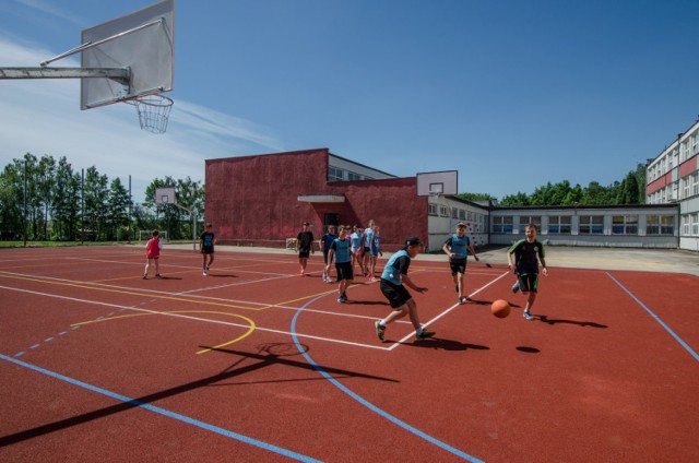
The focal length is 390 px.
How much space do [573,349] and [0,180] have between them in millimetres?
80948

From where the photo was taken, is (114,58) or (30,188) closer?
(114,58)

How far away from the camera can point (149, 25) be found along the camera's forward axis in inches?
345

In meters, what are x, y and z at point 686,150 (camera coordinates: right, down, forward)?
(30.38, -7.34, 34.88)

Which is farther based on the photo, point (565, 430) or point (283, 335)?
point (283, 335)

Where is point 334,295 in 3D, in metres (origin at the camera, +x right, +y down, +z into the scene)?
(-0.44, 1.92, 11.62)

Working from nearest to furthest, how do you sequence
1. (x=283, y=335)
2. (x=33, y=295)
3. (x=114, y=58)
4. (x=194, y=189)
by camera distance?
1. (x=283, y=335)
2. (x=114, y=58)
3. (x=33, y=295)
4. (x=194, y=189)

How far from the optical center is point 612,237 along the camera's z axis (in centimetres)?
3894

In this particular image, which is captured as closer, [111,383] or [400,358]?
[111,383]

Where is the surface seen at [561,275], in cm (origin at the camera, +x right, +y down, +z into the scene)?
(918, 191, 1672)

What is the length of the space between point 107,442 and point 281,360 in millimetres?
2584

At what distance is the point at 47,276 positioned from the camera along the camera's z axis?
1556 cm

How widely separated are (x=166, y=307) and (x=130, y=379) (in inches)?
190

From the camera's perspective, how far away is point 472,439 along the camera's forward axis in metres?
3.80

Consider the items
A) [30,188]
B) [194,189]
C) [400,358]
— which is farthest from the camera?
[194,189]

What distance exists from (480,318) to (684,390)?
13.3 ft

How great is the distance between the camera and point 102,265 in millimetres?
20188

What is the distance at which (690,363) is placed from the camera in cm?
593

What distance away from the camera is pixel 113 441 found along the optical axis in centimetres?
373

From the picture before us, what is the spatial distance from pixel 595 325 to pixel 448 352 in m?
3.99

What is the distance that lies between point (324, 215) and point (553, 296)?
22920mm

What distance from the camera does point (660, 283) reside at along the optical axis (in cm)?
1461

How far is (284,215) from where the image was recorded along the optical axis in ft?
115
